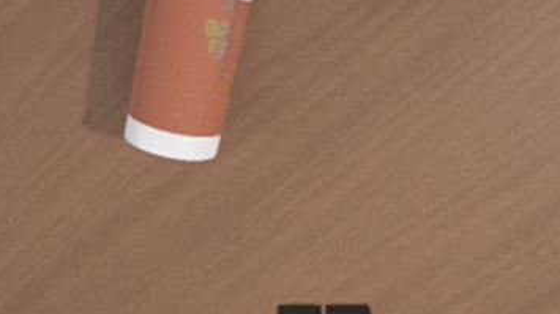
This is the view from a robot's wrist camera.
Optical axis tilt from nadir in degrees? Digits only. 15
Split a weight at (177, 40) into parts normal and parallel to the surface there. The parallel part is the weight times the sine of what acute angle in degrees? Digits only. 6
